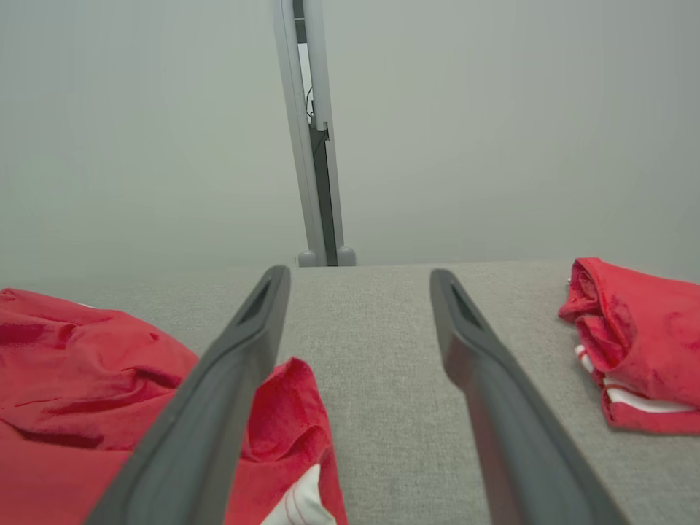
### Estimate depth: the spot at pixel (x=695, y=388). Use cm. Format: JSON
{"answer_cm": 19.1}

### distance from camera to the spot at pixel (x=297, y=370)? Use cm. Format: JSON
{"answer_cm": 21.5}

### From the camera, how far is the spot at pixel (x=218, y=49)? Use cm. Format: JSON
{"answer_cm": 65.2}

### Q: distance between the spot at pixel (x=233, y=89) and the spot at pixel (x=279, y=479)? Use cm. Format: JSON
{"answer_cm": 68.7}

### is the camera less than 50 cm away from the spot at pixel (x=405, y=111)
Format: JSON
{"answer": false}

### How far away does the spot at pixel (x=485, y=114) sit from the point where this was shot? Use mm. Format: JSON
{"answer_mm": 664}

